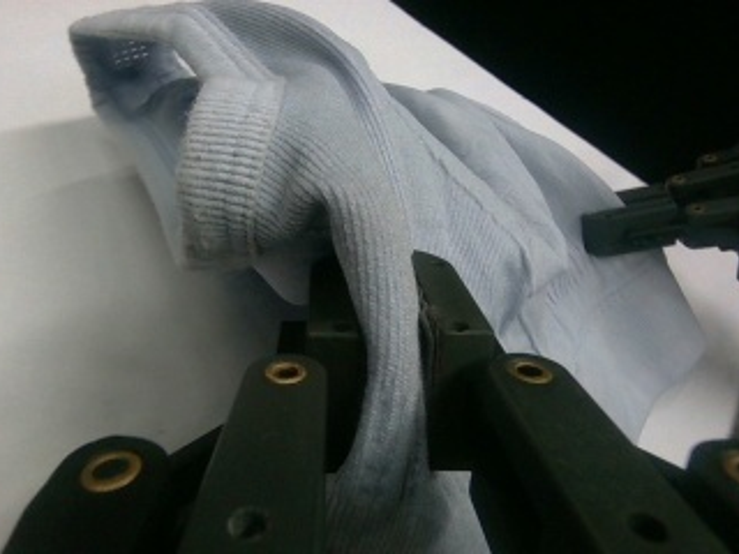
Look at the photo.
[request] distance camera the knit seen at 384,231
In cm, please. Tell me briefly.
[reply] From where the picture was taken, the knit seen at 384,231 is about 8.9 cm away.
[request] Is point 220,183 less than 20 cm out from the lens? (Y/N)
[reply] Y
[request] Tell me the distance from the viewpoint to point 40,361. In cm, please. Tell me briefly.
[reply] Measured from the camera, point 40,361 is 17.1 cm away.
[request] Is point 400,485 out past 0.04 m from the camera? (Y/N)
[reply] Y
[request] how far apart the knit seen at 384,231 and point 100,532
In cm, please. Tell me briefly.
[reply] The knit seen at 384,231 and point 100,532 are 6.1 cm apart.
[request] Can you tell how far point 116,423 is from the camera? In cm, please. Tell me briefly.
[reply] Point 116,423 sits 16.9 cm from the camera.
